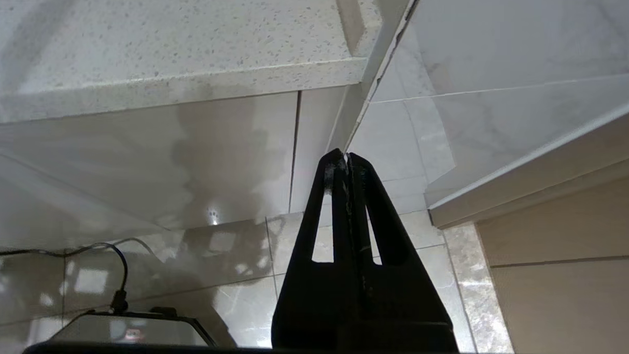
1. What's the distance to the surface at 61,18 from the camera position?
A) 26 cm B) 15 cm
A
2. Quick one: depth of the surface at 40,117?
A) 27 cm B) 161 cm C) 49 cm D) 89 cm
A
3. How far away from the viewer does the surface at 267,39 sit?
A) 16 cm B) 27 cm C) 6 cm D) 10 cm
B
